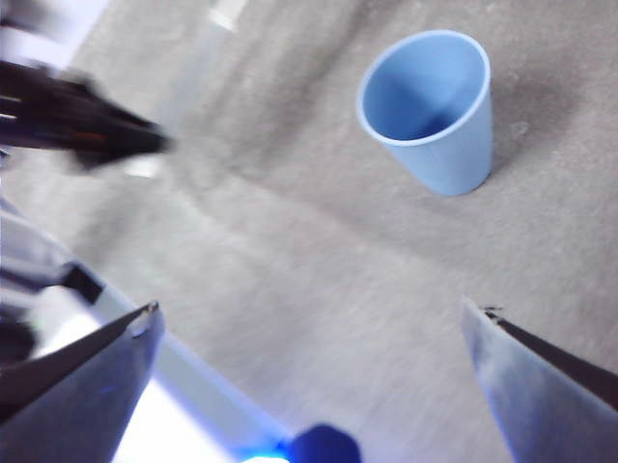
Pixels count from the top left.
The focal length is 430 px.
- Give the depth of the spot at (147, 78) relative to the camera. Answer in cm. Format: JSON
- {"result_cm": 62.2}
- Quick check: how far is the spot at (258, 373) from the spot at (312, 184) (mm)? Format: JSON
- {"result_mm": 180}
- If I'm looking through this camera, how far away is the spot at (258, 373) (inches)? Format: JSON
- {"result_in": 14.9}
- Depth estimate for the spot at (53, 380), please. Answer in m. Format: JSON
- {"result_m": 0.083}
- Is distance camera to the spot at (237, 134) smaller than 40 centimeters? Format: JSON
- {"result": false}
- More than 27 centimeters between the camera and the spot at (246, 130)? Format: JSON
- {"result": true}
